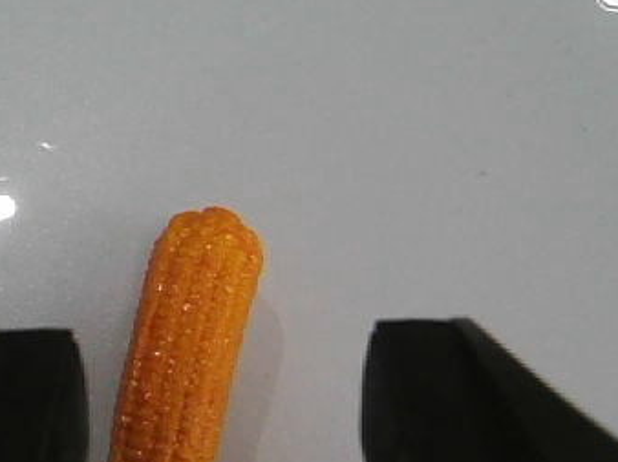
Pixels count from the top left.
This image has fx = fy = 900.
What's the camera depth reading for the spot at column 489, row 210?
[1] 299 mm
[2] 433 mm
2
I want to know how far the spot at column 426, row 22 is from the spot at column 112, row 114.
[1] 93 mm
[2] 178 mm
2
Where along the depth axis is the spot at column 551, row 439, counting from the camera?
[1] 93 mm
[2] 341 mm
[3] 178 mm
1
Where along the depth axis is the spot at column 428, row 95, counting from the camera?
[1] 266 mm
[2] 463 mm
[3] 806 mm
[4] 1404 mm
2
